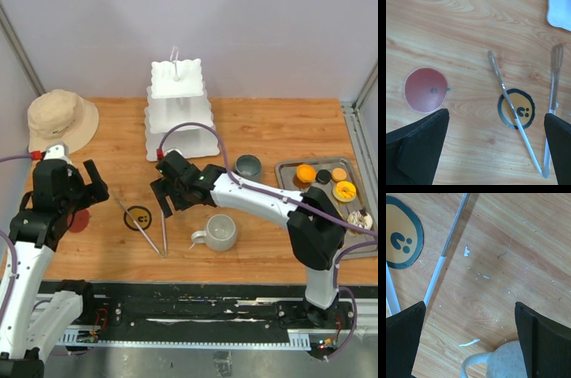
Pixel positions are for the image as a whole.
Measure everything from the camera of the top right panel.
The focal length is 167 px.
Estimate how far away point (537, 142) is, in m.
0.372
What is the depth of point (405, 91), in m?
0.311
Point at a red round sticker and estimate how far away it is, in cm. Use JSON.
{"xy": [425, 89], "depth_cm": 32.0}
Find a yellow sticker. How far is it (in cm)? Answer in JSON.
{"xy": [516, 108], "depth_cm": 36.3}
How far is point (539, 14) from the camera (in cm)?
38.7
